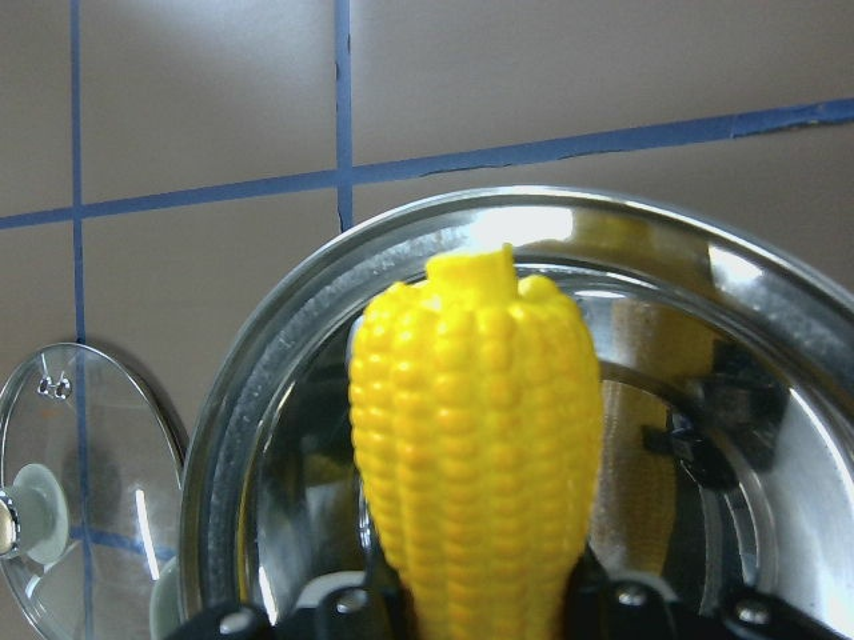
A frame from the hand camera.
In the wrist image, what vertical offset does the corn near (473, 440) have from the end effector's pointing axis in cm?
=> Up by 4 cm.
